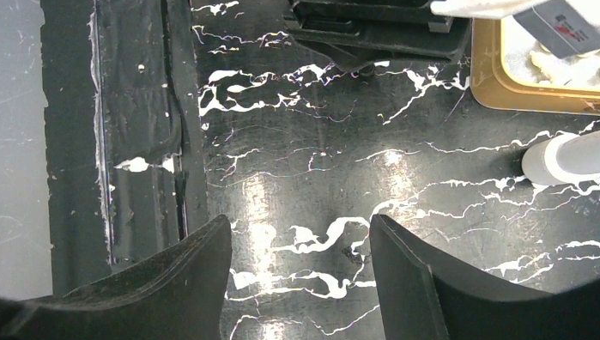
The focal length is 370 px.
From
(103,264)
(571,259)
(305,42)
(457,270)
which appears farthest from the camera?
(103,264)

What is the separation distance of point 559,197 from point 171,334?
31.6 cm

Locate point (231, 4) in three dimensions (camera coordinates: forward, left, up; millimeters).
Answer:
(340, 62, 150)

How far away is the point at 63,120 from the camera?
342 mm

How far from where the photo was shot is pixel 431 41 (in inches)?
7.08

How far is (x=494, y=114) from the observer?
0.30 metres

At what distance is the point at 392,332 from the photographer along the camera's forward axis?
11.1 cm

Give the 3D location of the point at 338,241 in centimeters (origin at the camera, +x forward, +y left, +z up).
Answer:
(30.5, -3.2, -5.9)

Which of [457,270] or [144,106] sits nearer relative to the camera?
[457,270]

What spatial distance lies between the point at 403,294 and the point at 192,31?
31.6 centimetres

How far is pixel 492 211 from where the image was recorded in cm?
29.5

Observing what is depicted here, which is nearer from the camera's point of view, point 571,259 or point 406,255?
point 406,255

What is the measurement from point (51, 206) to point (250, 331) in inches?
8.25

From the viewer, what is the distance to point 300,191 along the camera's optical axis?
1.028ft

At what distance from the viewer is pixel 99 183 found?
0.33 m

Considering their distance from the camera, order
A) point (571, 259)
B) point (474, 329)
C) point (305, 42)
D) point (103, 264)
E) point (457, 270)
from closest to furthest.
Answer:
point (474, 329), point (457, 270), point (305, 42), point (571, 259), point (103, 264)

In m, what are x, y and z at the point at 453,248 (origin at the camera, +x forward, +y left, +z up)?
(0.295, -0.123, -0.063)

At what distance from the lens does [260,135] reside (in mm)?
323

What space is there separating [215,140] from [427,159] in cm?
18.1

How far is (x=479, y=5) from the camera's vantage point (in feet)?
0.50

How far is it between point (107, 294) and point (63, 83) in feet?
1.14

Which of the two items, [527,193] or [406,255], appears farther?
[527,193]

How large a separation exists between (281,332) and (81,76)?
292 mm
